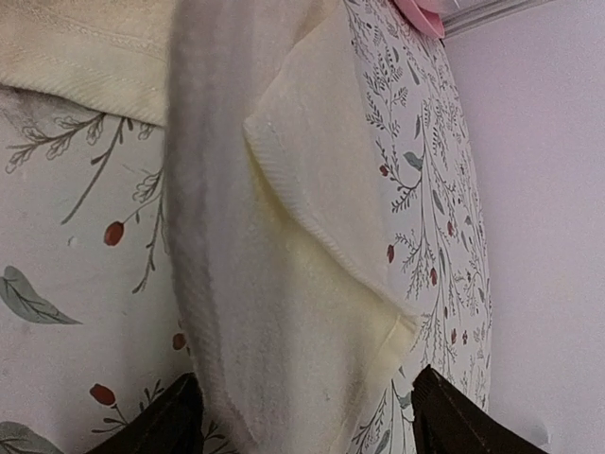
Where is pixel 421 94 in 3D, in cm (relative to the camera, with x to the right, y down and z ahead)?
(12.9, -14.3, 31.8)

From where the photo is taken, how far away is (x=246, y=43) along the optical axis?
141 millimetres

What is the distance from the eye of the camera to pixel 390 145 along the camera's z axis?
0.763ft

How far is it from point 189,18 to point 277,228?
0.103 meters

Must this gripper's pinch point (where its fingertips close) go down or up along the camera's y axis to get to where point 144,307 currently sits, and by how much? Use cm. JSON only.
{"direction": "up", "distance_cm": 2.7}

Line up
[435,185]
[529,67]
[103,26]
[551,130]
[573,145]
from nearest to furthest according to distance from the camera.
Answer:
[103,26] → [435,185] → [573,145] → [551,130] → [529,67]

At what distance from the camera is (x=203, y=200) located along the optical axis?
0.113 metres

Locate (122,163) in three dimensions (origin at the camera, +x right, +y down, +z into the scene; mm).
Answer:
(-59, -20, 92)

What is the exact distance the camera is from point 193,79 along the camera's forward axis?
11.6 cm

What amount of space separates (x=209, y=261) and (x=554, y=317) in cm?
46.8

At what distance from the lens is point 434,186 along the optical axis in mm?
286

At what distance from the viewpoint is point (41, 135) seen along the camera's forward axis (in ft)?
0.237

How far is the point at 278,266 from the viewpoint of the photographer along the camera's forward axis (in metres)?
0.133

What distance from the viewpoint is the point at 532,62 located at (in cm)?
40.8

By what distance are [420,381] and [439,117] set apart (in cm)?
34.1

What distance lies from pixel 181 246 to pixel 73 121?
5.6 centimetres

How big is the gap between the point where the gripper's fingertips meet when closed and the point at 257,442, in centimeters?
4.2

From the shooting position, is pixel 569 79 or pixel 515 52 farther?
pixel 515 52

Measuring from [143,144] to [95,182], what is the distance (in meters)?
0.022

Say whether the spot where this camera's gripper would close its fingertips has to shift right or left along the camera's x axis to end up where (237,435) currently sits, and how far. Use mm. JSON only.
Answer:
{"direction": "left", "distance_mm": 26}

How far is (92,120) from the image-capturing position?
3.34 inches

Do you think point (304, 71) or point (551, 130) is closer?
point (304, 71)

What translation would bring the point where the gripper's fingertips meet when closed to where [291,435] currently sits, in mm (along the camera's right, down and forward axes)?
(-7, 39, 27)

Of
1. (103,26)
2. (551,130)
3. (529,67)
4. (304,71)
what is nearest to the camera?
(103,26)

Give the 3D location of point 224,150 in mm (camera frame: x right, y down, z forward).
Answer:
(-31, -29, 122)

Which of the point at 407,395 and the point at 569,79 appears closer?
the point at 407,395

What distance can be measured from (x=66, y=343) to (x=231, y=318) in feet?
0.192
